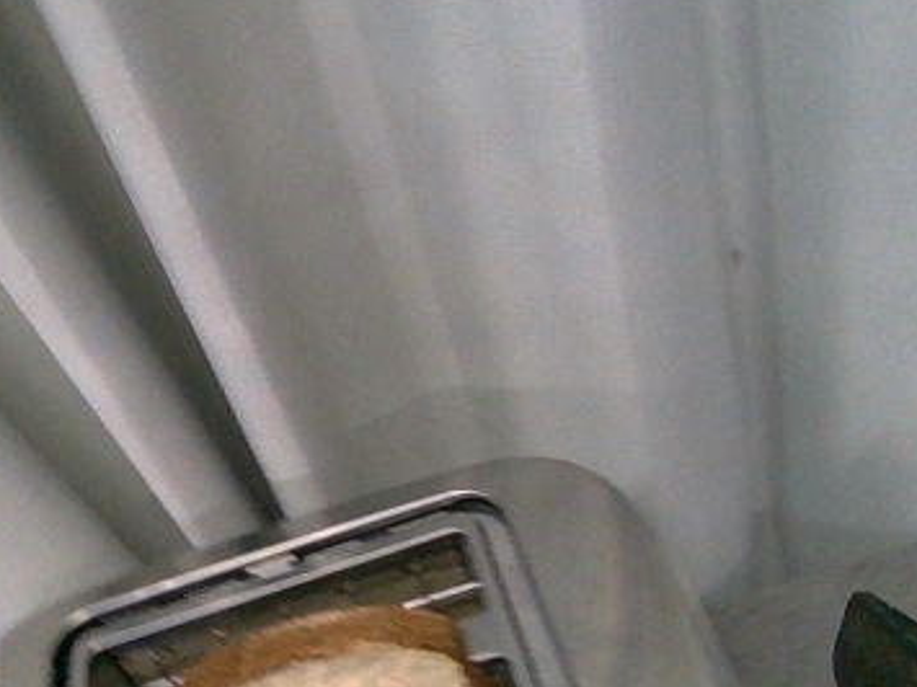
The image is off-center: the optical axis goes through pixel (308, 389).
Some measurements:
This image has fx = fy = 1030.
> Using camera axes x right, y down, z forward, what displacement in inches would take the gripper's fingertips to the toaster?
(3.2, 2.2, 7.7)
